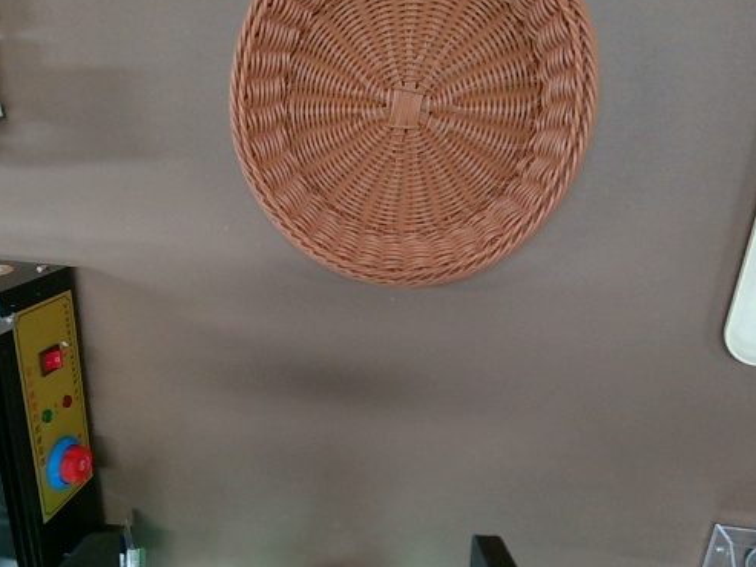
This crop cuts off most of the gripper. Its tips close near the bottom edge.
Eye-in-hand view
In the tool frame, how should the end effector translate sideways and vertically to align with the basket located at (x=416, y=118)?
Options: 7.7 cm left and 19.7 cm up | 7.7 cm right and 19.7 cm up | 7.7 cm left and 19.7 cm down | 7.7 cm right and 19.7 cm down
7.7 cm right and 19.7 cm up
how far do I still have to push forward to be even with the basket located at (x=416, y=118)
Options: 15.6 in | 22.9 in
15.6 in
